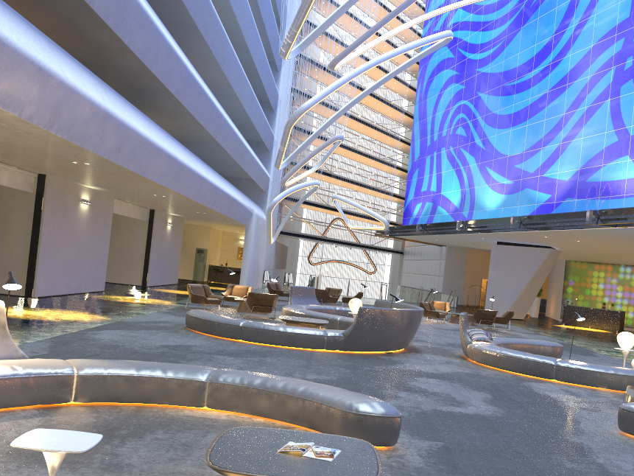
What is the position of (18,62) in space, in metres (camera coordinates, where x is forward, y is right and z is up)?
(9.31, -4.14, 2.43)

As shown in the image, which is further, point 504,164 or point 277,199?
point 277,199

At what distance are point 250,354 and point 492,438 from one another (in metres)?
5.57

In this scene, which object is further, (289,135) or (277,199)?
(277,199)

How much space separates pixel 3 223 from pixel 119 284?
10.4 meters

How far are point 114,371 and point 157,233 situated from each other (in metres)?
23.5

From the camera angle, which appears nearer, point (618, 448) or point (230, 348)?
point (618, 448)

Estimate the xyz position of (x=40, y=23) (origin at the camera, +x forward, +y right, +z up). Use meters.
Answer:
(15.98, -6.56, 5.08)

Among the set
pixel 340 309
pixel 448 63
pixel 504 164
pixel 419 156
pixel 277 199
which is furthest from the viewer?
pixel 419 156

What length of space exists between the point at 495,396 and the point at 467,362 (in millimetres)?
3999

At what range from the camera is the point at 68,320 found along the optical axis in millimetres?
14089

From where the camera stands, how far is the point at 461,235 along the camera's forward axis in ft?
117

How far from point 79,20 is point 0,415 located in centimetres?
1165

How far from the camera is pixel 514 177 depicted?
31122 millimetres

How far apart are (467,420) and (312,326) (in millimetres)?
7645

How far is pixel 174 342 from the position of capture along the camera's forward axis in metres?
12.3

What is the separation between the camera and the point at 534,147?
29.7 meters

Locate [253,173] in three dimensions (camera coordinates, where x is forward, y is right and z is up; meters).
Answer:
(34.71, -3.33, 3.39)

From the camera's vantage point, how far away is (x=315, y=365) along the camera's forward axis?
36.5 feet

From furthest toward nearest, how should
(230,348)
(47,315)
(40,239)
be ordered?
(40,239), (47,315), (230,348)

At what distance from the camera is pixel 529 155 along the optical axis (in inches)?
1186

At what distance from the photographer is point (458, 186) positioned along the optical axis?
120 ft

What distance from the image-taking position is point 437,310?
25653 millimetres
